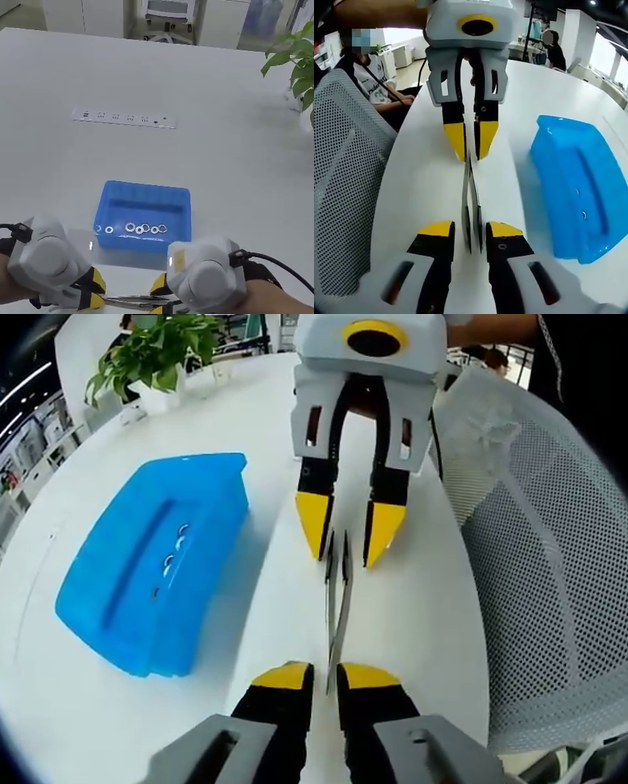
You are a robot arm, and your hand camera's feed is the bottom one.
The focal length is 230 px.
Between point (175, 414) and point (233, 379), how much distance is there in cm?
32.0

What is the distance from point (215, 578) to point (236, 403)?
0.428 m

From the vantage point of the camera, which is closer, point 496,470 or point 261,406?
point 496,470

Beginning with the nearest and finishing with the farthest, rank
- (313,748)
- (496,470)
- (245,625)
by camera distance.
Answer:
(313,748) → (245,625) → (496,470)

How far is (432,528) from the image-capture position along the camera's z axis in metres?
0.189

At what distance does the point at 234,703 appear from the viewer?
11.0 cm

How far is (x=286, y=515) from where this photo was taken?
19.8cm

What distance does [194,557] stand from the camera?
0.127 meters

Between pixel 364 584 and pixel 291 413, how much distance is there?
0.404ft

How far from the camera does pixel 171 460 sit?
0.573 feet

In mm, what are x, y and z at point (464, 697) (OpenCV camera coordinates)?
(97, 96, 105)

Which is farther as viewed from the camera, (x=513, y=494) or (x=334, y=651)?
(x=513, y=494)

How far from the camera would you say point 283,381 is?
1.686ft

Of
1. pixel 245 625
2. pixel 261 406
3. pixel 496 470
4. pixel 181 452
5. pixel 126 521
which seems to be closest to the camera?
pixel 245 625

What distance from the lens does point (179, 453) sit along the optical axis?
0.930ft

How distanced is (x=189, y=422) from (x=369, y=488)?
38.9 centimetres

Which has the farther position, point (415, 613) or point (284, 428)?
point (284, 428)

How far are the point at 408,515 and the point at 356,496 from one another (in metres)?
0.053

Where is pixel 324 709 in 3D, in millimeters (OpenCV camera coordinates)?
(5, 91, 109)

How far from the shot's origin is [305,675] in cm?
9.5

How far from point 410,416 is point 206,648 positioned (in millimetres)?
194

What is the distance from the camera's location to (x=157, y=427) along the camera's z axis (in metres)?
0.381

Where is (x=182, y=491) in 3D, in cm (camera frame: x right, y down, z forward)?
(-13.0, -5.8, 20.0)
